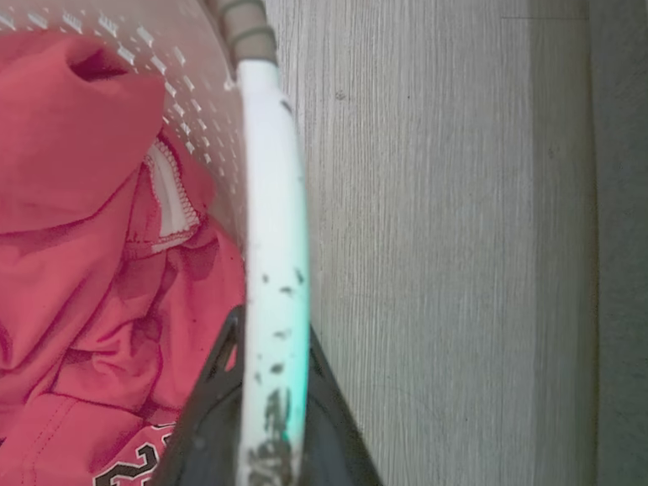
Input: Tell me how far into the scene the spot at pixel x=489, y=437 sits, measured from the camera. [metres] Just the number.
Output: 0.247
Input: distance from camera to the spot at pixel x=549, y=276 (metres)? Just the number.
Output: 0.260
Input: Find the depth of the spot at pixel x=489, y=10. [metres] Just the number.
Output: 0.269
